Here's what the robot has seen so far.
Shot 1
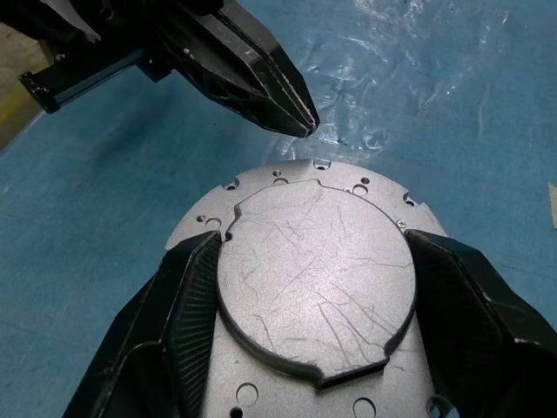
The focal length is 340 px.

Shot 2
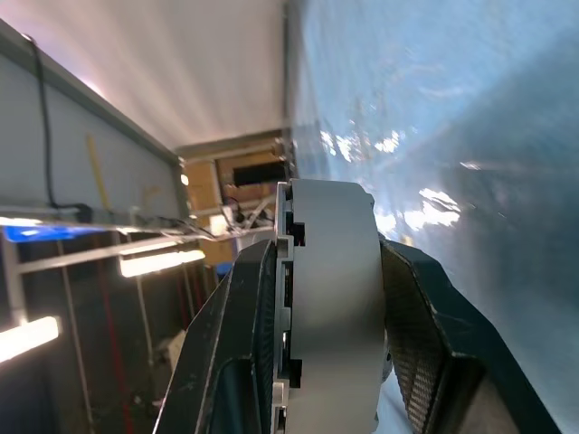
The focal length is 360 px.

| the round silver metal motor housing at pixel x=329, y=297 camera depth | 0.085 metres |
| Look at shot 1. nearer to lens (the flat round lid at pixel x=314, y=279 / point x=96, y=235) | the flat round lid at pixel x=314, y=279 |
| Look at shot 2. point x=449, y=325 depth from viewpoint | 0.062 metres |
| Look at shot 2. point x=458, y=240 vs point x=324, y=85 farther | point x=324, y=85 |
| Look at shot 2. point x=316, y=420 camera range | 0.088 metres |
